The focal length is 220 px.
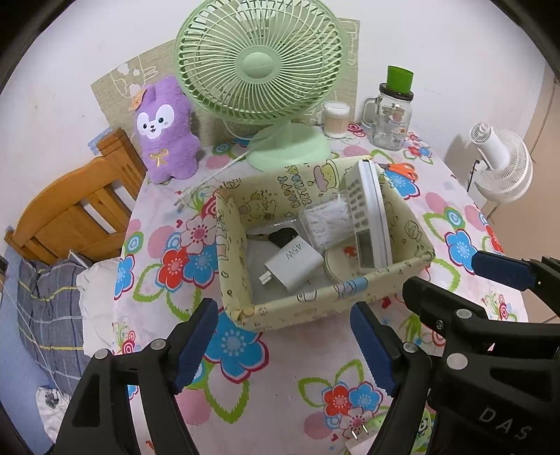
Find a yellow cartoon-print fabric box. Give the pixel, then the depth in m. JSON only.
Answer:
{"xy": [416, 229], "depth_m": 0.183}

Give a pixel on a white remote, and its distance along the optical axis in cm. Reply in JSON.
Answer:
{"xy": [367, 213], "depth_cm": 20.1}

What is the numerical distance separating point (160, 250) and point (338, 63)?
1.253 feet

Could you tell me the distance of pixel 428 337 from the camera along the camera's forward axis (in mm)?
208

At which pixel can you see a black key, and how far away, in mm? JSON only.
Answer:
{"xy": [283, 236], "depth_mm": 292}

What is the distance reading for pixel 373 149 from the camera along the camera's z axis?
0.40 metres

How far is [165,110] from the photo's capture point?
0.30 m

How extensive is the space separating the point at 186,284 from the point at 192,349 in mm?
224

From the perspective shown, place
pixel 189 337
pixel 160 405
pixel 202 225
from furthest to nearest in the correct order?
pixel 202 225
pixel 189 337
pixel 160 405

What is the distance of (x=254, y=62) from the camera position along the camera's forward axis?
0.558 ft

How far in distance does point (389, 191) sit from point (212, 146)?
0.41m

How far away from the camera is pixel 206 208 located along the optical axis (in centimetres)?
35.2

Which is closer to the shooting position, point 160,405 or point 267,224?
point 160,405

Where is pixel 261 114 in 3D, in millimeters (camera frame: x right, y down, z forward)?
(-29, -178, 254)

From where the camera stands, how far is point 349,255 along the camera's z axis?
0.849ft

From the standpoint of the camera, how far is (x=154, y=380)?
5.5cm

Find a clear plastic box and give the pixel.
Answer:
(325, 220)

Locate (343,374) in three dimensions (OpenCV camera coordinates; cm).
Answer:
(6.8, 14.6, 20.4)

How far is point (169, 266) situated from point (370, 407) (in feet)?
1.10

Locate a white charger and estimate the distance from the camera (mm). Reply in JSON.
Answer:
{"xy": [294, 268], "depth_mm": 241}

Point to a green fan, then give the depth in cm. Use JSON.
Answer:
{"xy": [259, 66], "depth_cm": 17.6}

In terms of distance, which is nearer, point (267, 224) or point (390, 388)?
point (390, 388)

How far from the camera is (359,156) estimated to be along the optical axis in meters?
0.24
